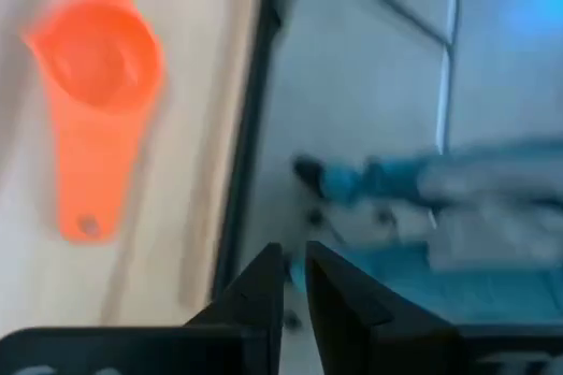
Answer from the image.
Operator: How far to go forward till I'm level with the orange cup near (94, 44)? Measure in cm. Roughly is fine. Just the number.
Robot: 11
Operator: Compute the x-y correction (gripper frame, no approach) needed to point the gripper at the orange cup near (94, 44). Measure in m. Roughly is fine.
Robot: 0.10 to the left, then 0.07 up
